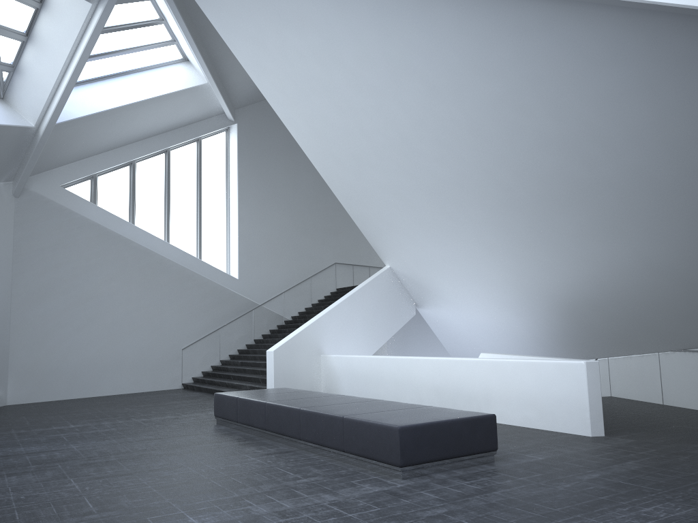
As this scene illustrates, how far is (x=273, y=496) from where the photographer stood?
6.02m

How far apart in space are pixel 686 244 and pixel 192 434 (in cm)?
840

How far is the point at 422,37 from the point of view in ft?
30.8

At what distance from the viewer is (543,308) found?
46.9 feet

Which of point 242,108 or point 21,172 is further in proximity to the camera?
point 242,108

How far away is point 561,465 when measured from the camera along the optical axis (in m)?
7.01

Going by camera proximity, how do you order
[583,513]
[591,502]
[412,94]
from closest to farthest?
[583,513] → [591,502] → [412,94]

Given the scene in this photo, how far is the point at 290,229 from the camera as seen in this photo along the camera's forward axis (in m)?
24.1

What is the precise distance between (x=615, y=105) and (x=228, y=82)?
15168 millimetres

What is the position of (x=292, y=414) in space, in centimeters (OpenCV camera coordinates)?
(-81, 219, 866)

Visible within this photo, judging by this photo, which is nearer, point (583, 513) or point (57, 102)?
point (583, 513)

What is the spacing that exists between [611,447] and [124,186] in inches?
653

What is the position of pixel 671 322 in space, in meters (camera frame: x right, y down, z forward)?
(5.98, 1.13, 11.22)

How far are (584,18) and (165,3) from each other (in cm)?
1114

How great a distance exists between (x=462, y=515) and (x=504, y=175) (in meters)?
7.09

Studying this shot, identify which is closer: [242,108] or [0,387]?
[0,387]

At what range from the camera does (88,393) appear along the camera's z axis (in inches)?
688

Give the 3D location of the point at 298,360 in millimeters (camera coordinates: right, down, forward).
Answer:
(-1250, 2442, 14882)

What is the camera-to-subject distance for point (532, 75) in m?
8.52

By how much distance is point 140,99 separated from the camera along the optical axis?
58.1ft

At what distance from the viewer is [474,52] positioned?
29.2ft

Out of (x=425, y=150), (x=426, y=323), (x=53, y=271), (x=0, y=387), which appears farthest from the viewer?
(x=426, y=323)

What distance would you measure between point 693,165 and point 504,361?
4236 mm
